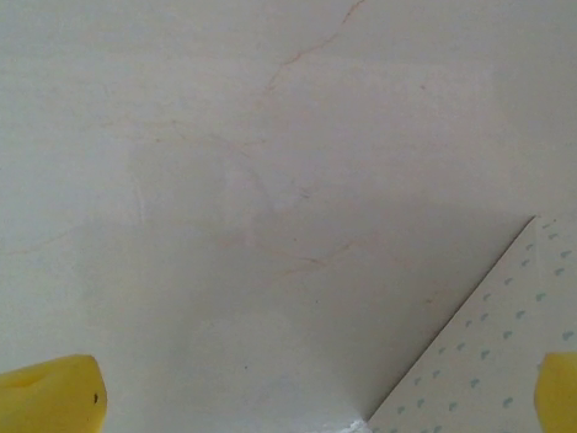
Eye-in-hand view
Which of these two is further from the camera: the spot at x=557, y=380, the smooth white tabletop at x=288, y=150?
the smooth white tabletop at x=288, y=150

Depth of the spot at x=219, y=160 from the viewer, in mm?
169 mm

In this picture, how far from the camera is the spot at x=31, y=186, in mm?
157 mm

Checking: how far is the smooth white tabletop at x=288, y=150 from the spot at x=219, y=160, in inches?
1.0 in

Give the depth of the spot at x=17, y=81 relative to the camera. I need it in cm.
15.3 cm

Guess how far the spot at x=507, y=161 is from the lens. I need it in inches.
7.6 in

